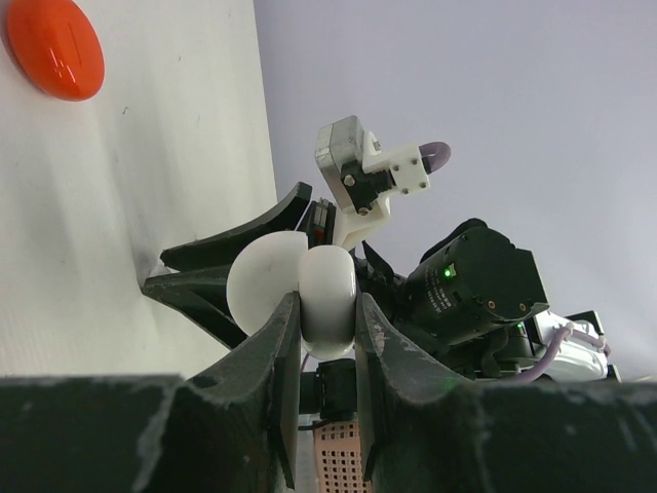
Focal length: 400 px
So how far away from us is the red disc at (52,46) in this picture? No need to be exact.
18 cm.

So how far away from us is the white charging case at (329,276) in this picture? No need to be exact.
13 cm.

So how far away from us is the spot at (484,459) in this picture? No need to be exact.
4 cm.

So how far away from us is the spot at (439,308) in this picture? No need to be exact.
23 cm.

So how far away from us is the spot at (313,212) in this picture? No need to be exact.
25 cm.

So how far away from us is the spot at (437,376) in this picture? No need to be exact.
8 cm.

